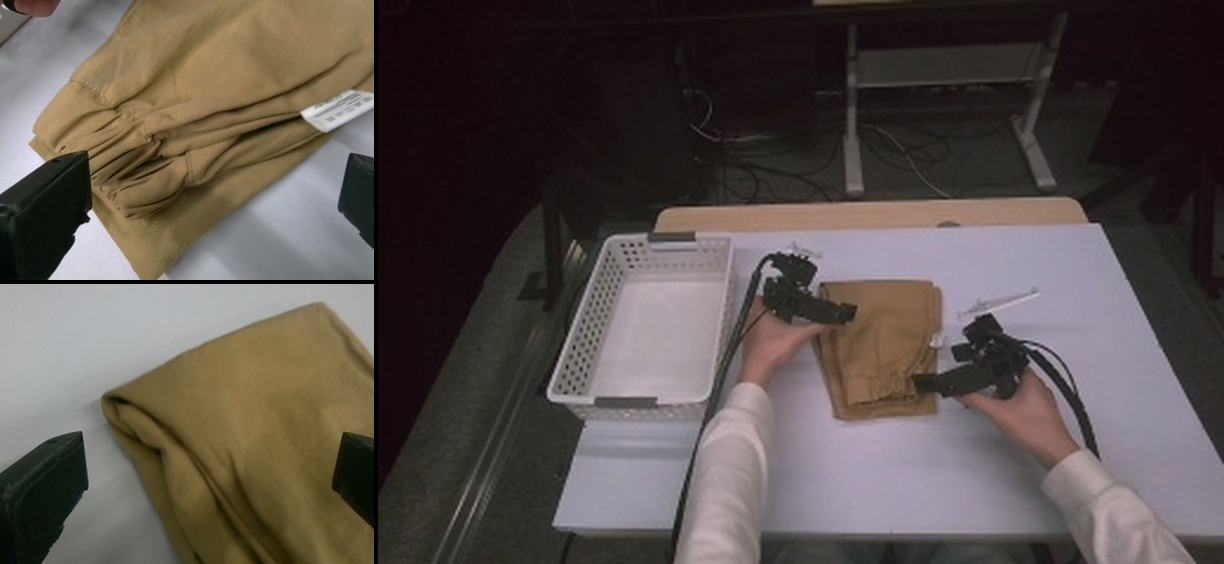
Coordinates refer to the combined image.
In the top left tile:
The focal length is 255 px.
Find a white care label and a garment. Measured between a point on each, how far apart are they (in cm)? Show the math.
White care label: at (341, 109), depth: about 10.3 cm
Garment: at (221, 105), depth: about 11.2 cm
Difference in the image plane: about 4.8 cm
Depth difference = 11.2 - 10.3 = 0.9 cm
Distance = sqrt(difference in the image plane^2 + depth difference^2) = sqrt(4.8^2 + 0.9^2) = 4.9 cm
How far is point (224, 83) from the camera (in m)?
0.123
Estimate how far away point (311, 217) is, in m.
0.110
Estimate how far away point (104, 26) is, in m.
0.221
